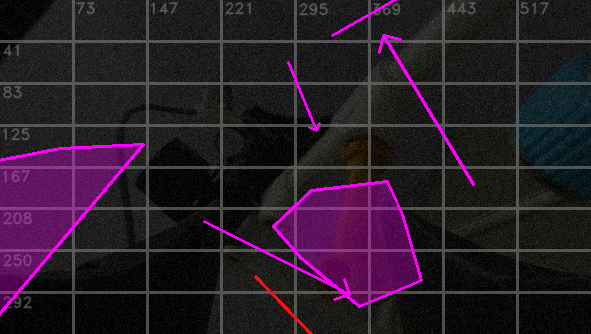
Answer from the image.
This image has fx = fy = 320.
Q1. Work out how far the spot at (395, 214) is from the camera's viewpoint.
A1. Roughly 0.127 m

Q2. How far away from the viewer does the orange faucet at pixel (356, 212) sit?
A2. Roughly 0.163 m

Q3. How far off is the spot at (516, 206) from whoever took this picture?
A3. Roughly 0.498 m

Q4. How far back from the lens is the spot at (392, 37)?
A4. Roughly 0.682 m

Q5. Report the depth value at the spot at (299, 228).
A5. Roughly 0.720 m

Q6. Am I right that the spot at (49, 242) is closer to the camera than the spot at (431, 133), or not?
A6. Yes

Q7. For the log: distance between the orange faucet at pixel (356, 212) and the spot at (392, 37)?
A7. Roughly 0.625 m

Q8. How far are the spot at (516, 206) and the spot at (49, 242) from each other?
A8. Roughly 0.819 m

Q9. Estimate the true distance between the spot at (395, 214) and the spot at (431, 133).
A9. Roughly 0.784 m

